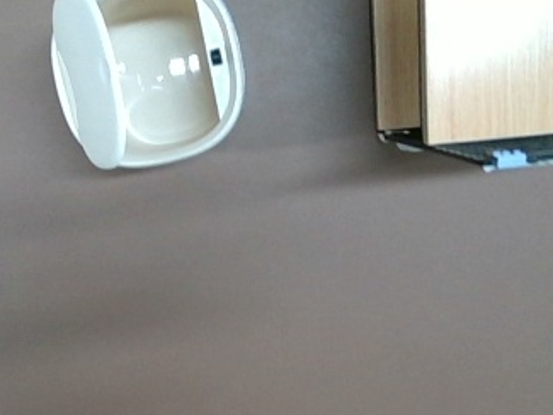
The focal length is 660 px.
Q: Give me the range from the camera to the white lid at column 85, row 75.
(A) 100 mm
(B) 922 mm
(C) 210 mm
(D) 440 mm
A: D
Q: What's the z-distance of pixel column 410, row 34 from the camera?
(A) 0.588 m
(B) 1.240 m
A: A
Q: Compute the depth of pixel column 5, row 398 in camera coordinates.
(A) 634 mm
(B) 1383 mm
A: A
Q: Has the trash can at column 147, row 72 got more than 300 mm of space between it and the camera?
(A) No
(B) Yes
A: B
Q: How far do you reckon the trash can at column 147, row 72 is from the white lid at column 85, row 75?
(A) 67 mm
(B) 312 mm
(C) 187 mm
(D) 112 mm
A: D
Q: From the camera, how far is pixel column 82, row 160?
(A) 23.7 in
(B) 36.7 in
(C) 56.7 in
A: A
